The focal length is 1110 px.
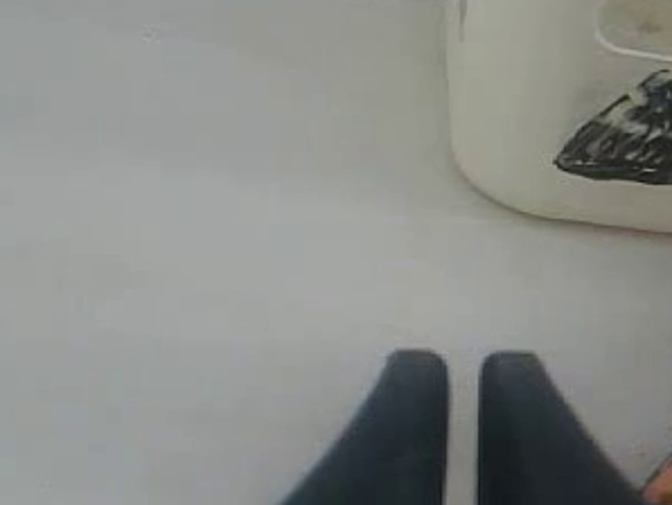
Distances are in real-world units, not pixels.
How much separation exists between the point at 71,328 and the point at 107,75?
0.18 metres

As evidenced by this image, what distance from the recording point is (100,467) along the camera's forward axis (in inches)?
13.84

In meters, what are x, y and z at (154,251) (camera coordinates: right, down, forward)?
(-0.068, -0.001, 0.439)

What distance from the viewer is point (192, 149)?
19.67 inches

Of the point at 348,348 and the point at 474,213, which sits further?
the point at 474,213

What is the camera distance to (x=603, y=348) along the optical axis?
41.9 cm

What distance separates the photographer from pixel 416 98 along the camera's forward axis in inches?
22.27

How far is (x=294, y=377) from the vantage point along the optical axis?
0.39 meters

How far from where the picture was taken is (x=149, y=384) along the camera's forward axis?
1.250ft

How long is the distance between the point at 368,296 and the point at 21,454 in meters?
0.14

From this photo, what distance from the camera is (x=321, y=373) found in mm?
393

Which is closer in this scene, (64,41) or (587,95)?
(587,95)

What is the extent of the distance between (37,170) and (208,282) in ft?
0.33

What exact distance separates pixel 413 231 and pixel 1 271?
6.27 inches

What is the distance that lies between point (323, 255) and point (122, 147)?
10.9 centimetres

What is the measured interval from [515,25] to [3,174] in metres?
0.21

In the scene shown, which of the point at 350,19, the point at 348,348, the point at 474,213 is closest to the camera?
the point at 348,348

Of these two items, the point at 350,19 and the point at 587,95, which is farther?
the point at 350,19

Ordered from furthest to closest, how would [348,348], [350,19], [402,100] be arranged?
[350,19], [402,100], [348,348]

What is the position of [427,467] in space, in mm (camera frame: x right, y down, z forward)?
(7, 17, 89)

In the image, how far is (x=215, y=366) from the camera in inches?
15.39

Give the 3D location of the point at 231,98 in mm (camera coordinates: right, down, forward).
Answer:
(-50, -75, 543)

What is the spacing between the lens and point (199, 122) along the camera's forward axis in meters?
0.52
